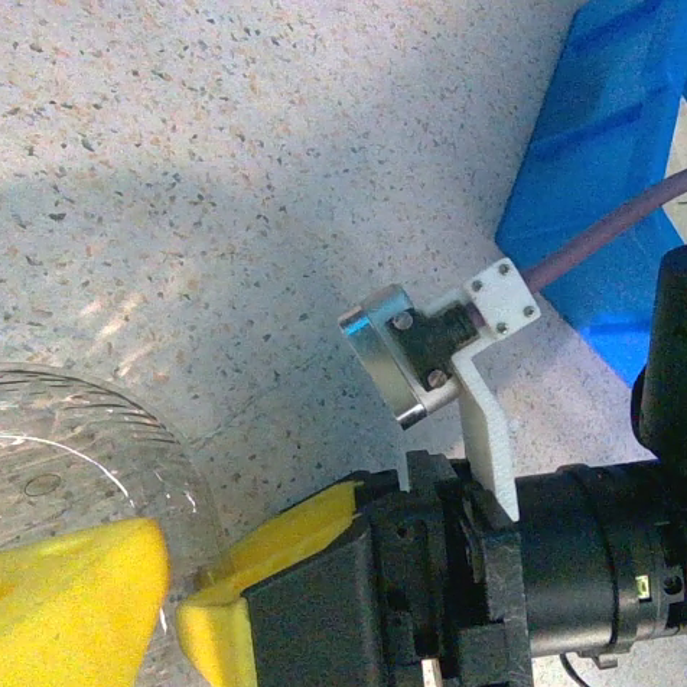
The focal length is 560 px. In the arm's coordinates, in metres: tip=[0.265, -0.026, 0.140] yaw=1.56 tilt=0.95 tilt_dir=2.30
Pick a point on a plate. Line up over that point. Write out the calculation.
Plate: at (58, 464)
Spot straight below the gripper: (146, 478)
Gap right in the image ≈ -0.026 m
Gap up in the image ≈ 0.007 m
Image right, in the arm's axes = (cos(yaw), sin(yaw)) = (cos(1.56), sin(1.56)) = (0.011, 1.000)
Image up, in the arm's axes = (-sin(yaw), cos(yaw)) = (-1.000, 0.011)
Move = gap right × image right + gap up × image up = -0.026 × (0.011, 1.000) + 0.007 × (-1.000, 0.011) = (-0.007, -0.026) m
Goal = tip + move = (0.265, -0.026) + (-0.007, -0.026) = (0.258, -0.052) m
Length of the move = √((-0.007)² + (-0.026)²) = 0.027 m
Lined up to begin with (within 0.02 m)? 0.027 ≥ 0.02, so no
